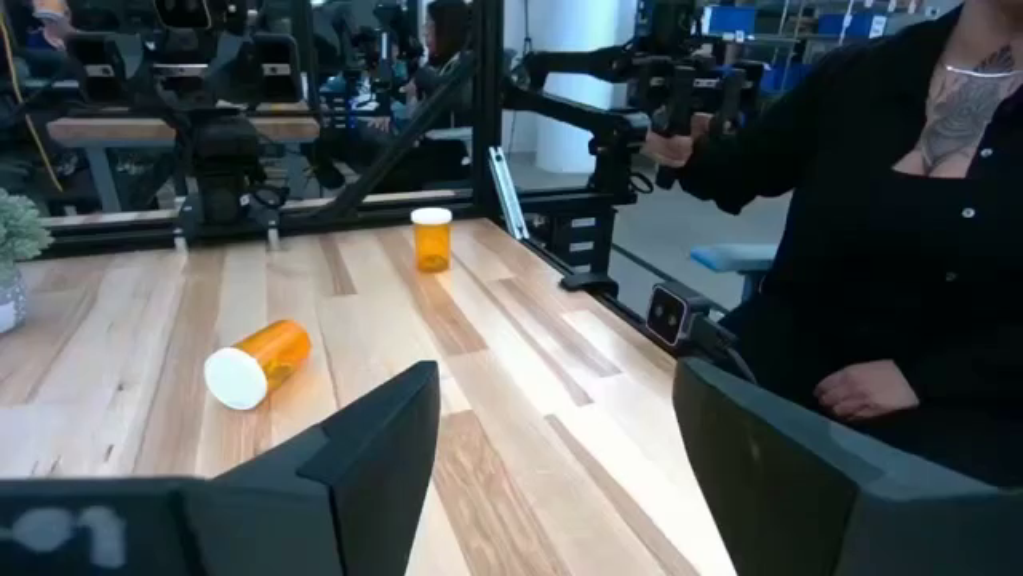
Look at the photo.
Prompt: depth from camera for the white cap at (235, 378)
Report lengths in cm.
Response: 36.0

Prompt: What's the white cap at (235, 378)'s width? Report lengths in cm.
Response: 4.6

